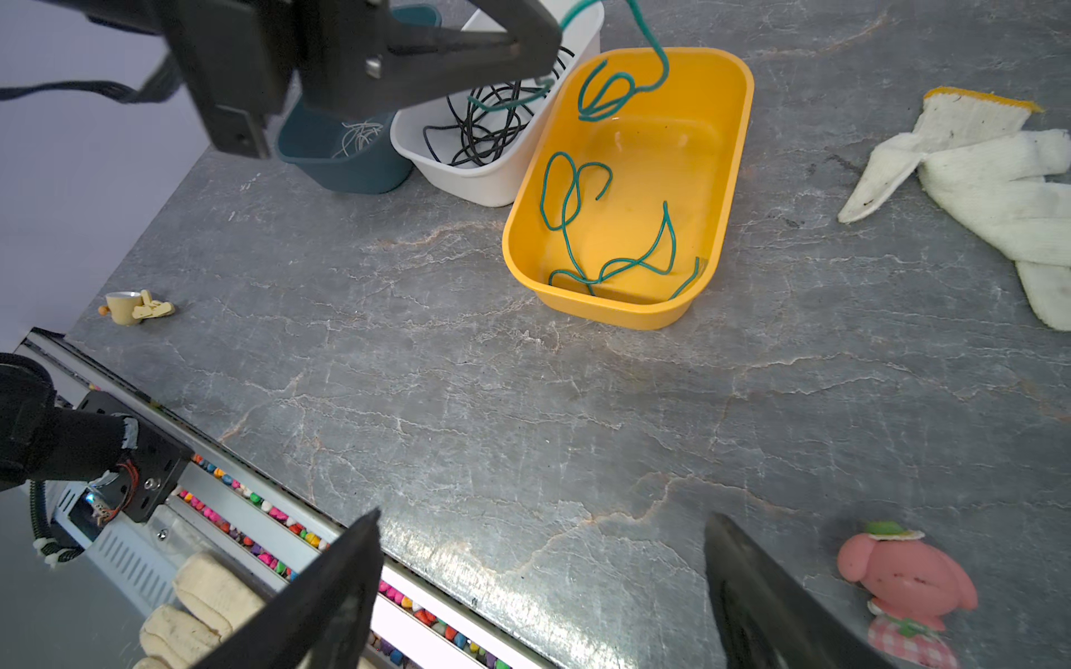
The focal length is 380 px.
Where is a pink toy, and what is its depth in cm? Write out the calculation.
Pixel: (916, 581)
Edges: (871, 608), (939, 550)
Apparent span = √((939 − 871)² + (608 − 550)²) = 89 px
Actual span ≈ 4.6 cm
Depth = focal length × actual span ÷ apparent span = 380 × 4.6 ÷ 89 = 19.6 cm
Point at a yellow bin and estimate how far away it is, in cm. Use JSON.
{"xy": [671, 142], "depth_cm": 37.6}
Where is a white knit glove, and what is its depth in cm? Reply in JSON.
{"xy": [983, 165], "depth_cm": 27.1}
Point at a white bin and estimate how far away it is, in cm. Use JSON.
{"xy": [488, 184], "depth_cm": 35.9}
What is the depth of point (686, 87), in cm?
35.2
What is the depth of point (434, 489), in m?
0.31
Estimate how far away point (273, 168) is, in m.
0.54
